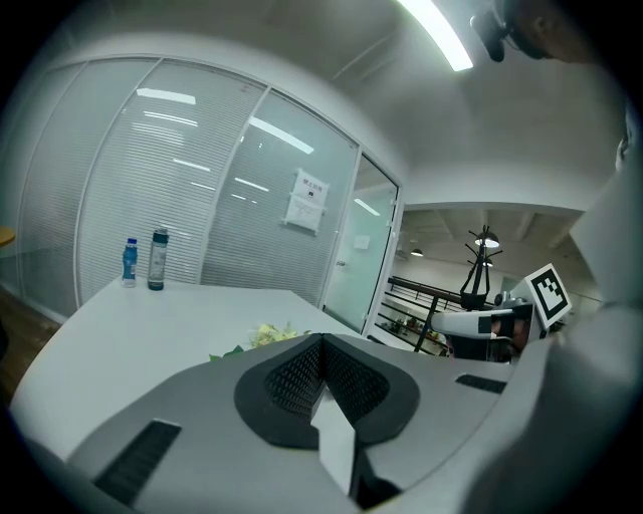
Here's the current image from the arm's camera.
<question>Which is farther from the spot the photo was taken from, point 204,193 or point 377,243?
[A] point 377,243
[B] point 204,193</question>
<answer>[A] point 377,243</answer>
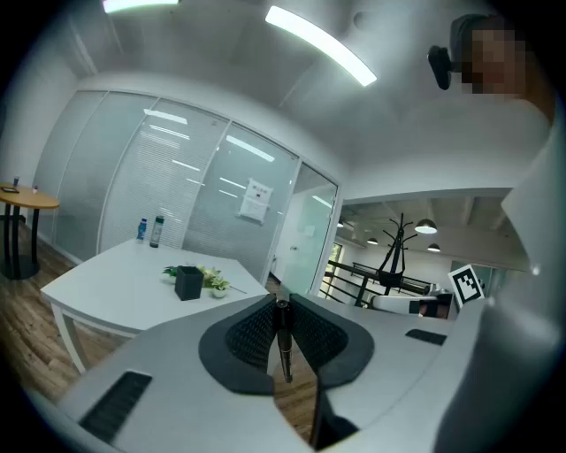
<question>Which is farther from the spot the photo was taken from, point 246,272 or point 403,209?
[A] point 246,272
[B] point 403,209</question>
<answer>[B] point 403,209</answer>
